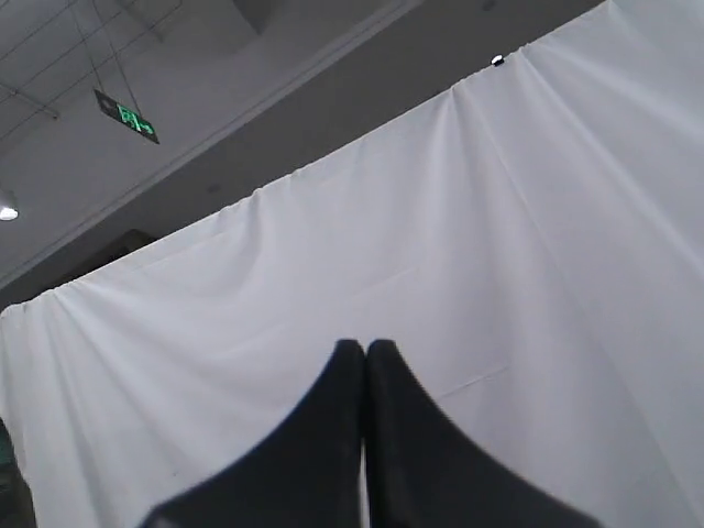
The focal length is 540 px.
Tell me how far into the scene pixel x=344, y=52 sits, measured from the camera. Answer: 339 cm
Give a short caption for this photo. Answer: Gripper facing a hanging white cloth
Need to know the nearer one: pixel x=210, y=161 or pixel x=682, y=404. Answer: pixel x=682, y=404
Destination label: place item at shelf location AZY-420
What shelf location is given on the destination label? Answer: AZY-420
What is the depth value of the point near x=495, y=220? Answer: 65 cm
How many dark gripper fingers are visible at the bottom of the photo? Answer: Two
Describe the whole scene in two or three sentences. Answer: A large white cloth hangs across most of the view in a dim indoor space, and the camera is tilted. Above it is a grey ceiling area with a hanging green exit-style sign and a light at the left. Two dark, pointed gripper fingers rise from the bottom edge.
